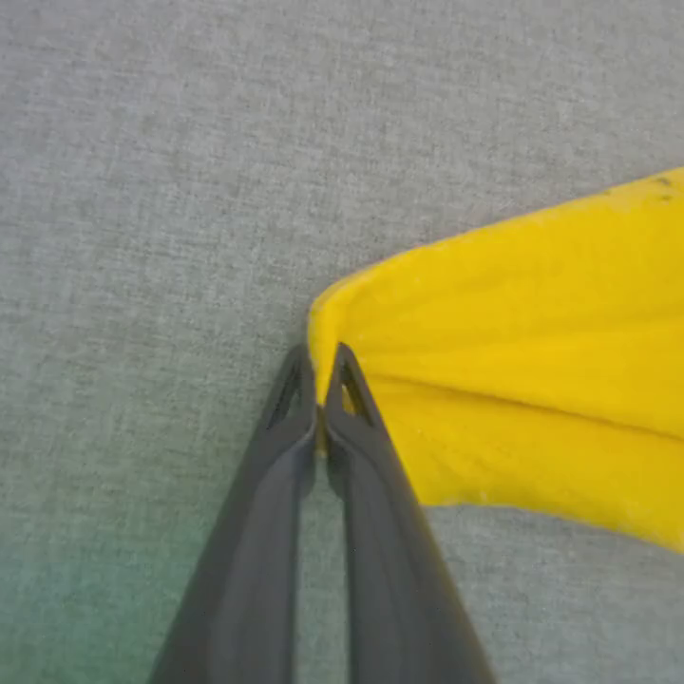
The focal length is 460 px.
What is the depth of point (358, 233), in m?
0.11
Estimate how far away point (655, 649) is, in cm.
10.0
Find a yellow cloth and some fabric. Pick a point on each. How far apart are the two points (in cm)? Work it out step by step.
Yellow cloth: pixel (635, 352), depth ≈ 11.0 cm
Fabric: pixel (44, 196), depth ≈ 10.3 cm
Gap in the image plane ≈ 14.3 cm
Depth gap = 11.0 − 10.3 = 0.7 cm
Straight-line distance = √(gap in the image plane² + depth gap²) = √(14.3² + 0.7²) = 14.3 cm
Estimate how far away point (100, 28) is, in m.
0.12
